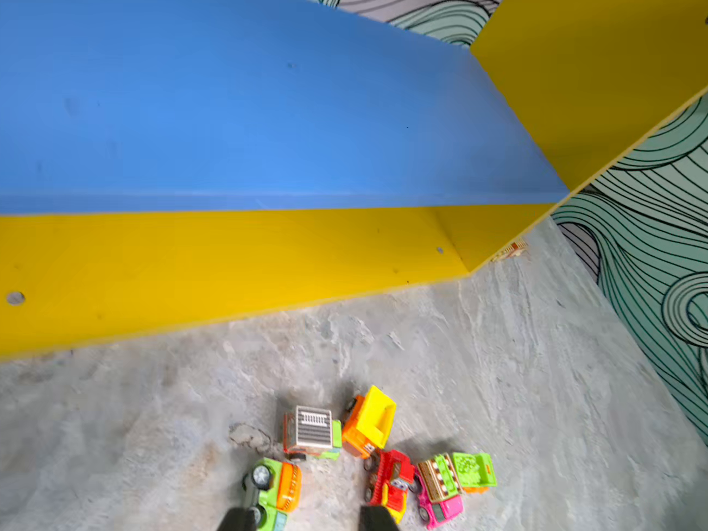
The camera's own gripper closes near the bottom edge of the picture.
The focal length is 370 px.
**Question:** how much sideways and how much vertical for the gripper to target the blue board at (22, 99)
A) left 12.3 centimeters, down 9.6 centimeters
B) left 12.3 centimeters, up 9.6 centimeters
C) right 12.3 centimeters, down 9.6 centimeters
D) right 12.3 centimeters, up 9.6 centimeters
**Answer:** B

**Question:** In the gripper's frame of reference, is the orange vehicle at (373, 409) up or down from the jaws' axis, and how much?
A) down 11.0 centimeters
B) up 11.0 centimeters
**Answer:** A

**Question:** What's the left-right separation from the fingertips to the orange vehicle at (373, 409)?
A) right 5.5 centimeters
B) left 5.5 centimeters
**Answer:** A

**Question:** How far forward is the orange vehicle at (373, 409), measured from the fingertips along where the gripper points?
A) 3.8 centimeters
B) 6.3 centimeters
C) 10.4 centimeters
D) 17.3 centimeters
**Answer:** D

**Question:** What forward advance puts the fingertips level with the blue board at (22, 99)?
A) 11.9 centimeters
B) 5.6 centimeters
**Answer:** A

